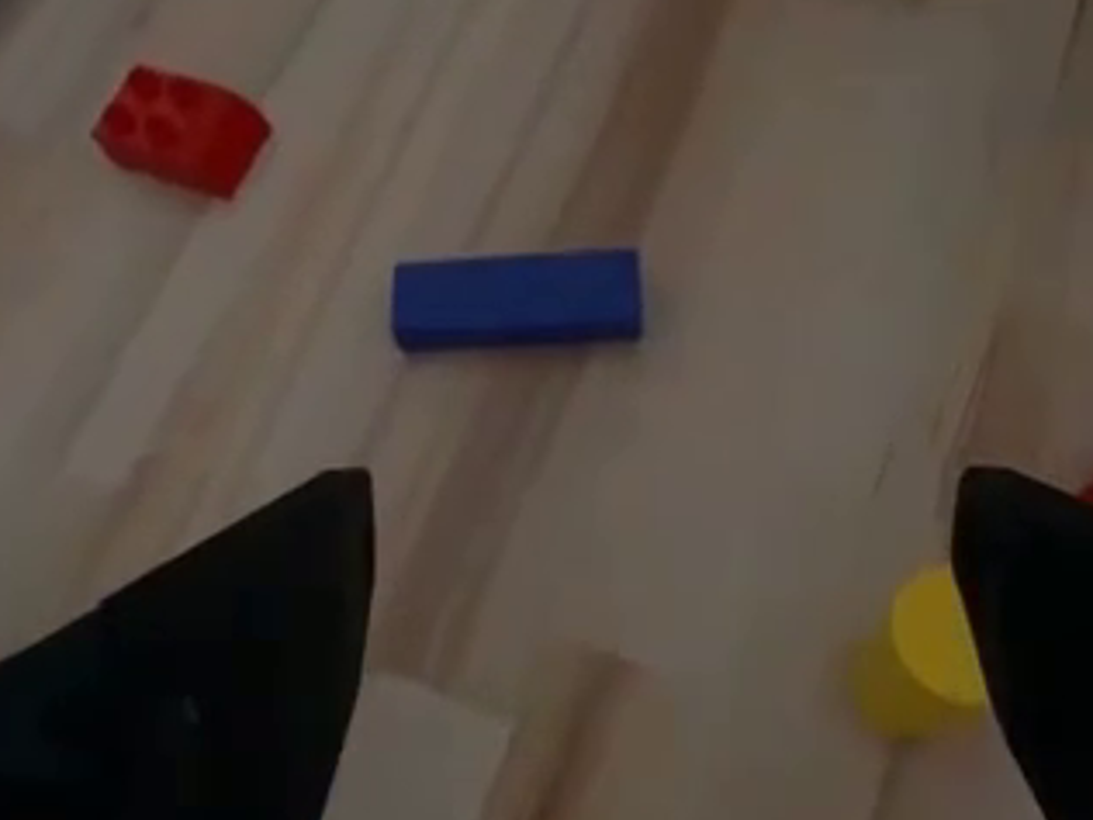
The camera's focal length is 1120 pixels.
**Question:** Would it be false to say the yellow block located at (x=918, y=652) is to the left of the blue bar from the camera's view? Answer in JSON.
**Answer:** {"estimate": "yes"}

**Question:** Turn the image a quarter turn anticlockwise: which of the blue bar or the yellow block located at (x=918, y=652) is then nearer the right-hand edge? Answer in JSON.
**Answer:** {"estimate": "the yellow block"}

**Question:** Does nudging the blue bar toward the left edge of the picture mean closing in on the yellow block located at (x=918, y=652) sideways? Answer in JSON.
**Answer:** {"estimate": "no"}

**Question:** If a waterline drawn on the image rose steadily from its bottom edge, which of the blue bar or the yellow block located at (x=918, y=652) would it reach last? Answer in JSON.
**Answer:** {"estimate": "the blue bar"}

